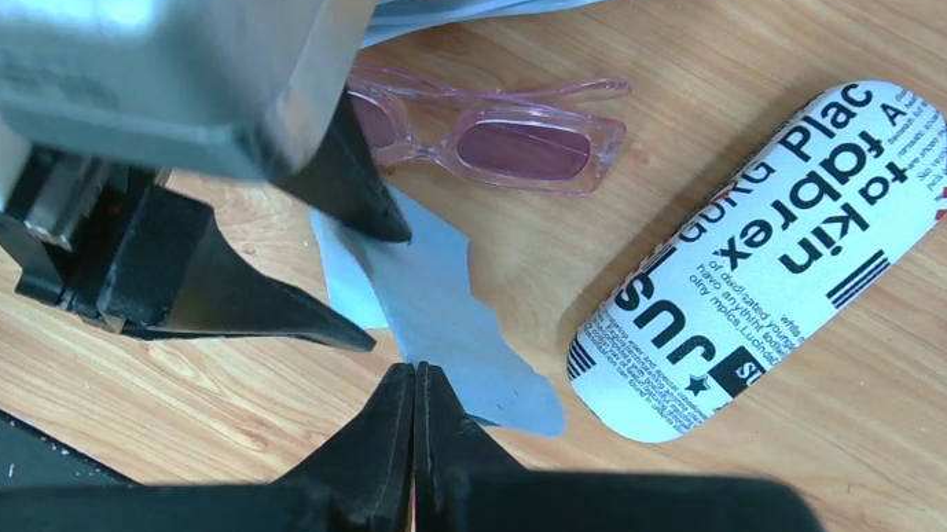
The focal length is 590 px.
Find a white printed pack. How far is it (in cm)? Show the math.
Position in the image: (850, 184)
Edges: (708, 203), (825, 322)
Apparent size = sqrt((825 - 708)**2 + (322 - 203)**2) = 167 px
Physical size ~ 6.0 cm
Distance from the camera = focal length * physical size / apparent size = 590 * 6.0 / 167 = 21.2 cm
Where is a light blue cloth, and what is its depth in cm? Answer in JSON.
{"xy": [396, 282], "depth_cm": 18.9}
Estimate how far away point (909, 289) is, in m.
0.241
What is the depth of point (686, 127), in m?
0.237
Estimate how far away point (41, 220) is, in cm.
9.3
